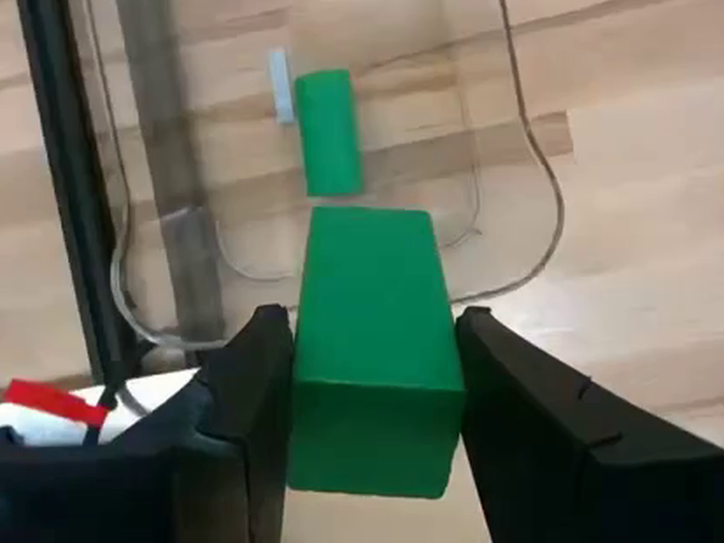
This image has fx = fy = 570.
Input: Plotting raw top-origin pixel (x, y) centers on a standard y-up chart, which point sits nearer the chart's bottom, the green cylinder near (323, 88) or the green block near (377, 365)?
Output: the green cylinder
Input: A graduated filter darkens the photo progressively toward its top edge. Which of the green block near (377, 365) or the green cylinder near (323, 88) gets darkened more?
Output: the green cylinder
